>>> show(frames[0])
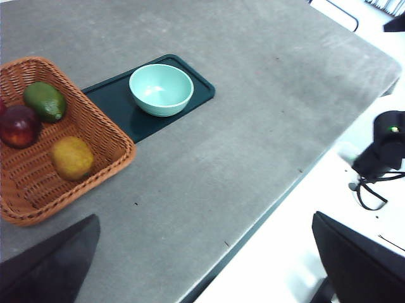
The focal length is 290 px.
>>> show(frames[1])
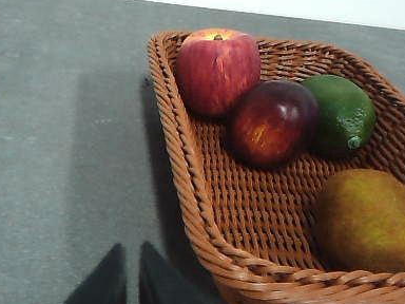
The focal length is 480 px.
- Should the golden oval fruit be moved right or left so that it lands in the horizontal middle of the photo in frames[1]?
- left
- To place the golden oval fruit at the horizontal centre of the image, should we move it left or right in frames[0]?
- right
